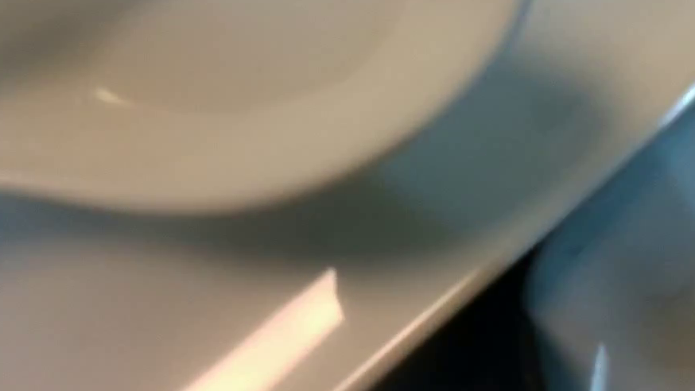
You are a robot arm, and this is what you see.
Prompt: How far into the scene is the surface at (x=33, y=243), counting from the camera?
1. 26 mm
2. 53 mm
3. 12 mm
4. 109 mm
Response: 4

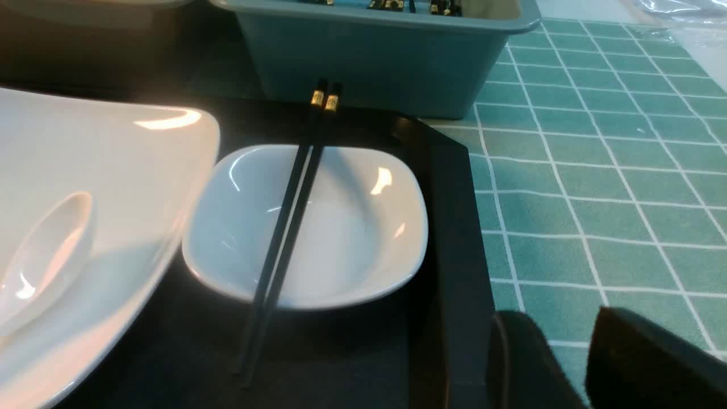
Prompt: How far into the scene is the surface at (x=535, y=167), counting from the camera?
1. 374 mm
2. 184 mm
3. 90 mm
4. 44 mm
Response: 1

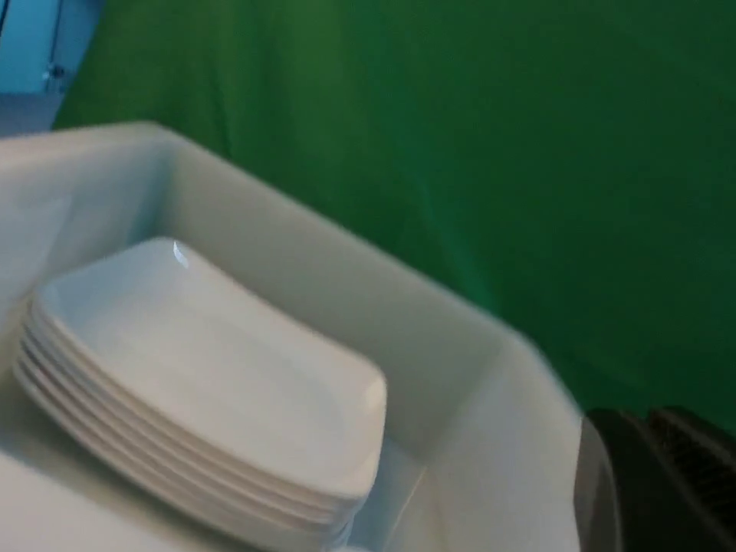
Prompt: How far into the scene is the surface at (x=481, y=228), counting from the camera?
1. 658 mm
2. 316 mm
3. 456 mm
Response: 1

